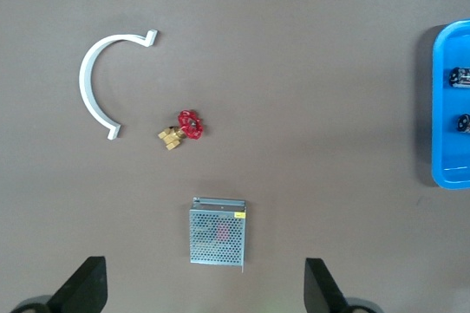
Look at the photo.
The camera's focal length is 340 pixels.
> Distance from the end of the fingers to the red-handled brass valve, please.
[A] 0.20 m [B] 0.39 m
B
